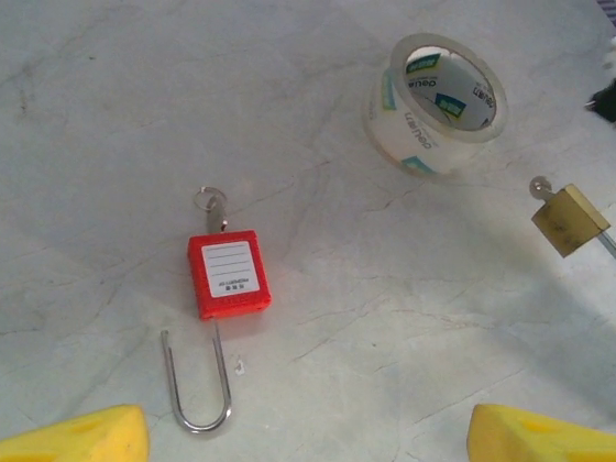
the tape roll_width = 8.9 cm.
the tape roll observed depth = 37.6 cm.
